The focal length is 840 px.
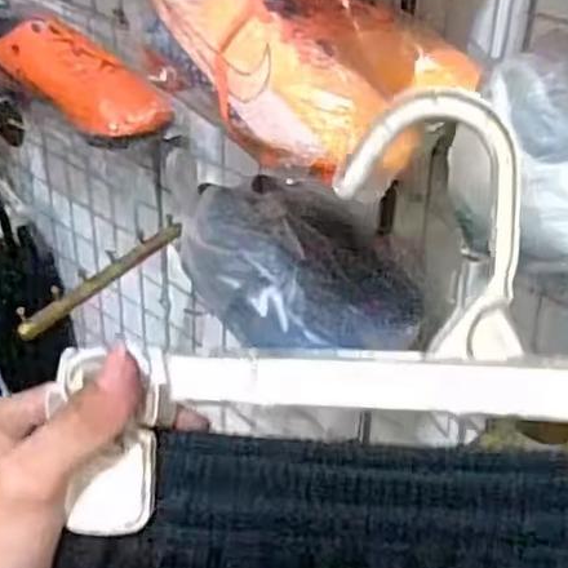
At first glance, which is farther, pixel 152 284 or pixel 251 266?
pixel 152 284

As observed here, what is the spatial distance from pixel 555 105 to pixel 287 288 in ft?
0.86

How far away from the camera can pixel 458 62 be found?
0.54m

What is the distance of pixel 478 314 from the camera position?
0.26 meters

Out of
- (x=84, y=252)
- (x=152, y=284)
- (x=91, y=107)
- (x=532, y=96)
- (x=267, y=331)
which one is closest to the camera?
(x=532, y=96)

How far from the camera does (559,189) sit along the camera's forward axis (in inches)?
16.40

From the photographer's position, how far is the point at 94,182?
1.08m

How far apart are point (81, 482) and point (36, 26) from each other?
690 mm

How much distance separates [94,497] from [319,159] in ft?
0.93

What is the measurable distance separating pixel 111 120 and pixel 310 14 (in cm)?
33.4

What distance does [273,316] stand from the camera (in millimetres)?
647

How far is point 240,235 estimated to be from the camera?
2.230 feet

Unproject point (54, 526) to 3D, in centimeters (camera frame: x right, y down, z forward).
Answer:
(-7.4, 7.8, 27.1)

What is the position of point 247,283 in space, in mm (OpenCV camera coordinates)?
(-28, 0, 664)

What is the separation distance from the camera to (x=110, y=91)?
0.84 m

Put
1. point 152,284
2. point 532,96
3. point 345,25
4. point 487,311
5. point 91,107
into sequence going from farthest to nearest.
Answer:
1. point 152,284
2. point 91,107
3. point 345,25
4. point 532,96
5. point 487,311

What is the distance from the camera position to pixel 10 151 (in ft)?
3.89

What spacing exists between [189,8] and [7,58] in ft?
1.25

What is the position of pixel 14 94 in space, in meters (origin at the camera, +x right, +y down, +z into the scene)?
(-0.280, -0.196, 0.906)

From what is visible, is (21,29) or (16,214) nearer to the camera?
(21,29)

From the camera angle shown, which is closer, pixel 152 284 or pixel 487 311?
pixel 487 311

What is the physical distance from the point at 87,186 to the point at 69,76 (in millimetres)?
276

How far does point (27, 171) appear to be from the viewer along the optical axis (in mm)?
1191
